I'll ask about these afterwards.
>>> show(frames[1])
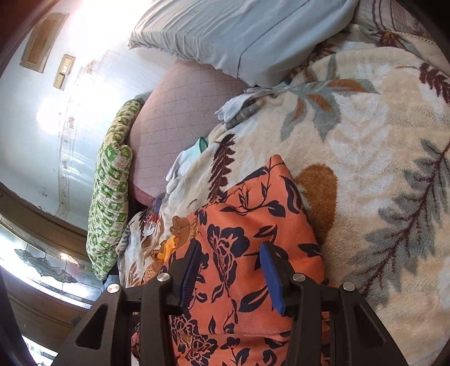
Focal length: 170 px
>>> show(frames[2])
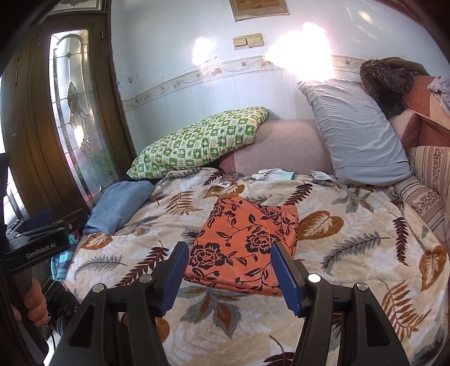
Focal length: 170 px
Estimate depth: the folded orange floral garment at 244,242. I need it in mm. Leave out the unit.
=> 381
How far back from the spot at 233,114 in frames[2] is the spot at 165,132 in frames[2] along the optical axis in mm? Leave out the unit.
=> 441
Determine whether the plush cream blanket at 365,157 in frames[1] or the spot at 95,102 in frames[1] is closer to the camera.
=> plush cream blanket at 365,157 in frames[1]
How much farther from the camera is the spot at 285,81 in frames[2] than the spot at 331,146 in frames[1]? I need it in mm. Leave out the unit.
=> 604
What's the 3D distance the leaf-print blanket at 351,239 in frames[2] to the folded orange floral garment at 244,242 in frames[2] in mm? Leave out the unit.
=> 293
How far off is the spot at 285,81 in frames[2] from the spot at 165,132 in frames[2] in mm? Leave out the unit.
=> 923
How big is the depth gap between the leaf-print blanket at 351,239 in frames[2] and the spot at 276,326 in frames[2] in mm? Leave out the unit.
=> 128
